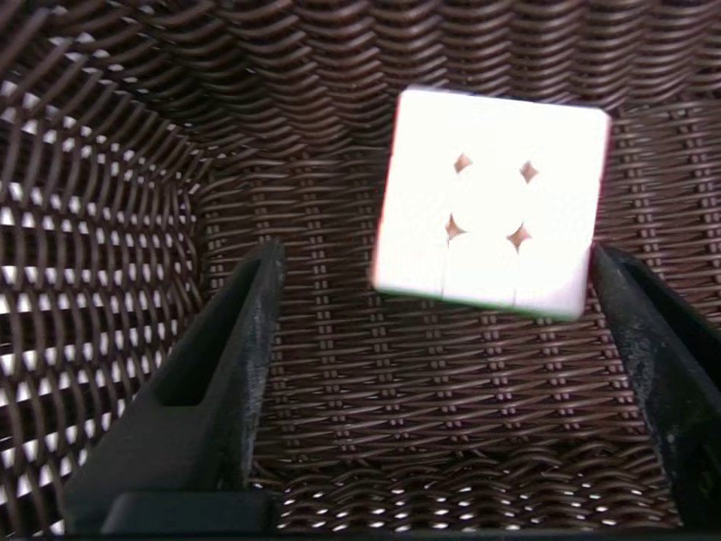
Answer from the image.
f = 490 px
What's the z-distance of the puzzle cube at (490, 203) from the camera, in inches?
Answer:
5.6 inches
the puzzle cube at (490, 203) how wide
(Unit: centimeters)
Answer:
6.2 centimeters
